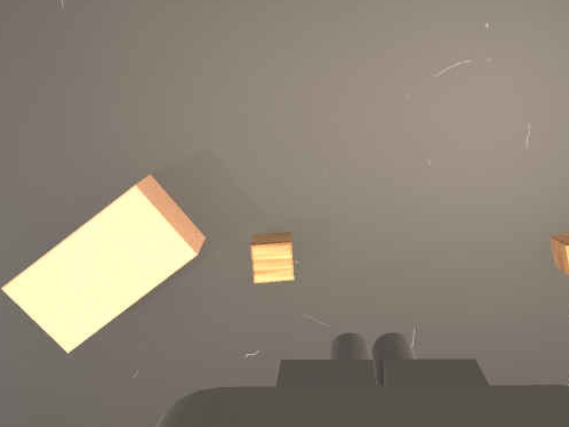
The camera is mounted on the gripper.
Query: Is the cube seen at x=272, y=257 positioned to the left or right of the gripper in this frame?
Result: left
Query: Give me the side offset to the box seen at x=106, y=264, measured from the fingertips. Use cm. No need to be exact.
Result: left by 12 cm
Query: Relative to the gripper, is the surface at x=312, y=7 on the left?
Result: yes
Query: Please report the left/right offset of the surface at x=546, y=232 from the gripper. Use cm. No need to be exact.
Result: right by 11 cm
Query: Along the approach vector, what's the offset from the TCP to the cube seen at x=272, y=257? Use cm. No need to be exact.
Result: around 11 cm
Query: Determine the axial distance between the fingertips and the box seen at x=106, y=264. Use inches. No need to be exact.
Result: around 4 in
